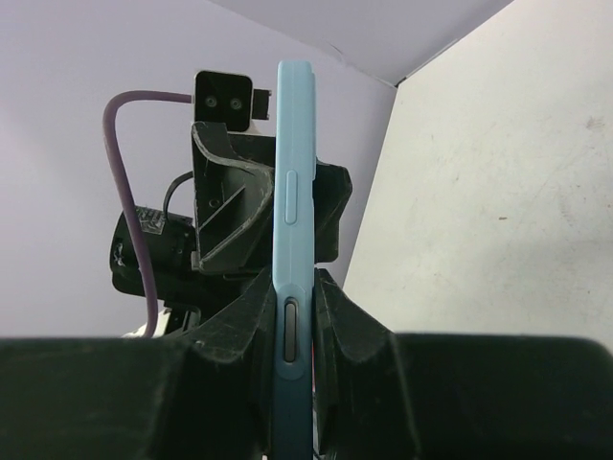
- Please report the distance between the lens and the case seen at (294, 143). Measure in cm.
- Roughly 12.4 centimeters.
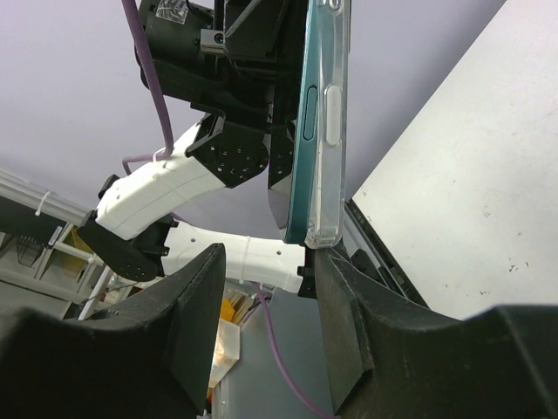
- Please report the distance between the lens and the point at (465, 367). Measure in cm.
- Roughly 4.0 centimeters.
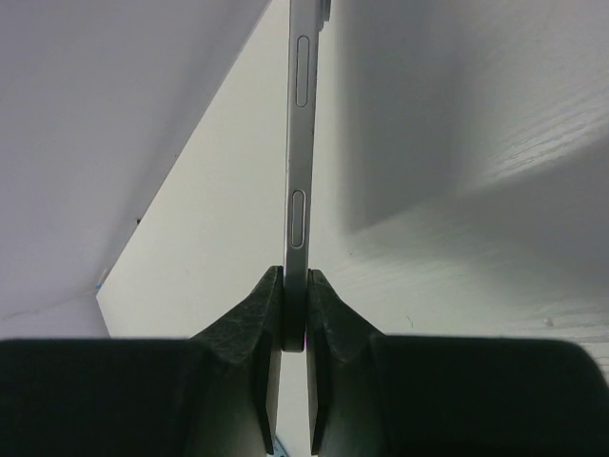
- Please report the distance between the lens and the point at (265, 283). Measure in cm.
- Roughly 12.1 centimeters.
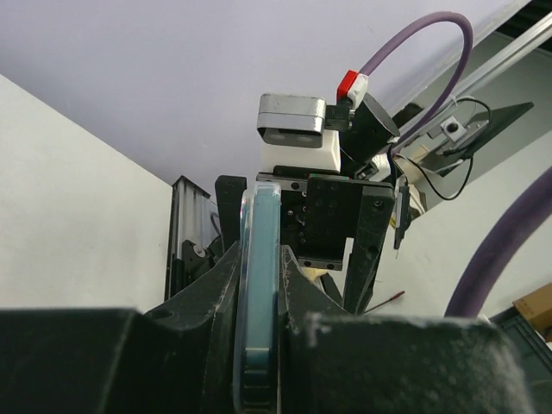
- Please report the distance between the lens and the point at (354, 195). Measure in cm.
- Roughly 24.0 centimeters.
